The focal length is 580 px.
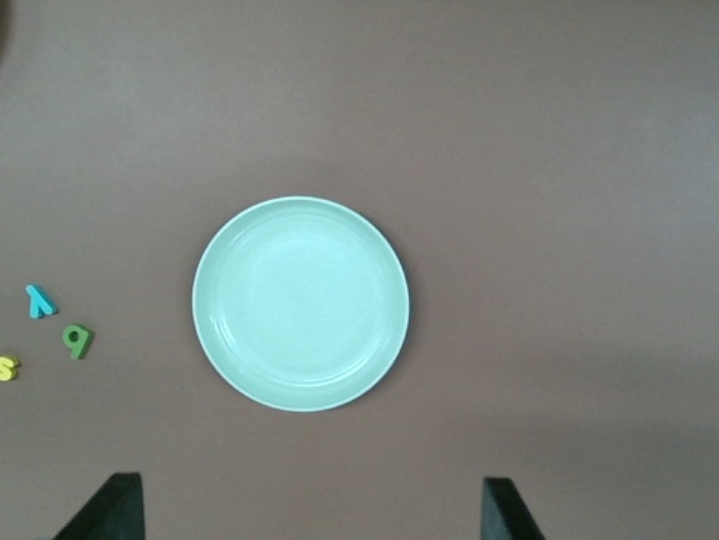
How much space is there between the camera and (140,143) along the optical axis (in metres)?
0.546

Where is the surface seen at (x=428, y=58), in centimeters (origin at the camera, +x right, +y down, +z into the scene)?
(6.2, -18.9, 52.0)

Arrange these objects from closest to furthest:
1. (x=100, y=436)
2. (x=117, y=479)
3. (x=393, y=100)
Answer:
1. (x=117, y=479)
2. (x=393, y=100)
3. (x=100, y=436)

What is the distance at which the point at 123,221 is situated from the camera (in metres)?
0.555

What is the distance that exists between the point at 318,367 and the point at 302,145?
210mm

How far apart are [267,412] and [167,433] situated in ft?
0.347

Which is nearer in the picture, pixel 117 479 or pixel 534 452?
pixel 117 479

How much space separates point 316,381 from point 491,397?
167mm

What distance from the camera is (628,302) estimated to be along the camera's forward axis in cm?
53.1

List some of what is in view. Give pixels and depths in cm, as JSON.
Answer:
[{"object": "green plate", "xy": [300, 302], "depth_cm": 54.5}]

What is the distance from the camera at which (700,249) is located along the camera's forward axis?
52.2 cm

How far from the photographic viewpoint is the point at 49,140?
1.808ft

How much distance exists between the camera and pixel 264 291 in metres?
0.546

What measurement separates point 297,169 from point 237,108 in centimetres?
7.9

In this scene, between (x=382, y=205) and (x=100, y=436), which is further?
(x=100, y=436)

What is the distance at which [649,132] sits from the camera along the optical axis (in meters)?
0.515

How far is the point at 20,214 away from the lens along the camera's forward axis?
1.840 ft

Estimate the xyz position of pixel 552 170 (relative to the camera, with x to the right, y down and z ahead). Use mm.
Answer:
(175, -90, 523)
